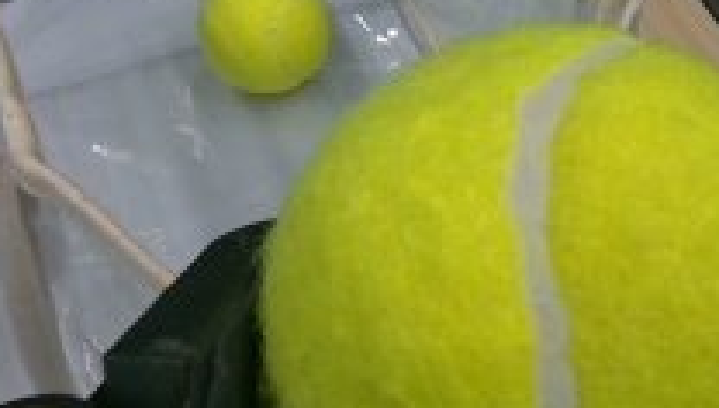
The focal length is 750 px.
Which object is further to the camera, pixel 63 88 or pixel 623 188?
pixel 63 88

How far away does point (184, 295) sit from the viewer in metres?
0.081

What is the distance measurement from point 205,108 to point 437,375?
38.5 centimetres

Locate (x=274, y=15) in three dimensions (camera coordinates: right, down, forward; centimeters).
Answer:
(-4.0, -9.3, 38.4)

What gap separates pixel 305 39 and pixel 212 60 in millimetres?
49

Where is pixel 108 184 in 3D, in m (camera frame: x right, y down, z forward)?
(-0.125, -0.009, 0.407)

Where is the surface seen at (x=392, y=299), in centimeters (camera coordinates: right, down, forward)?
(0.3, 0.8, 6.3)

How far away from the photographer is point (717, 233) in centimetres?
5.8

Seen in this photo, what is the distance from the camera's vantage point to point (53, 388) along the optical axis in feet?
0.840

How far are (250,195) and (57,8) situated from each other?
0.492 ft

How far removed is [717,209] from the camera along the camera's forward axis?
0.059m

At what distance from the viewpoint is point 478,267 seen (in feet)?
0.196

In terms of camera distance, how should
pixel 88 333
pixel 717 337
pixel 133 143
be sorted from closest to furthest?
pixel 717 337
pixel 88 333
pixel 133 143

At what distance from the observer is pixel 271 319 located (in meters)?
0.077

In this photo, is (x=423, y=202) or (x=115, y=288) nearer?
(x=423, y=202)

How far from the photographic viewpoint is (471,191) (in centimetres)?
6.3

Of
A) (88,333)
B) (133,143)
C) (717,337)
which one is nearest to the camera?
(717,337)

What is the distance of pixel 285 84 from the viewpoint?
413 mm

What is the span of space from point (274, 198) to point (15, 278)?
20.8cm

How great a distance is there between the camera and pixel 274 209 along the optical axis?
402 millimetres

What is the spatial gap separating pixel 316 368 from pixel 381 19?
1.347 ft

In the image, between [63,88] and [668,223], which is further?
[63,88]

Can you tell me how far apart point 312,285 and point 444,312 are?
15mm
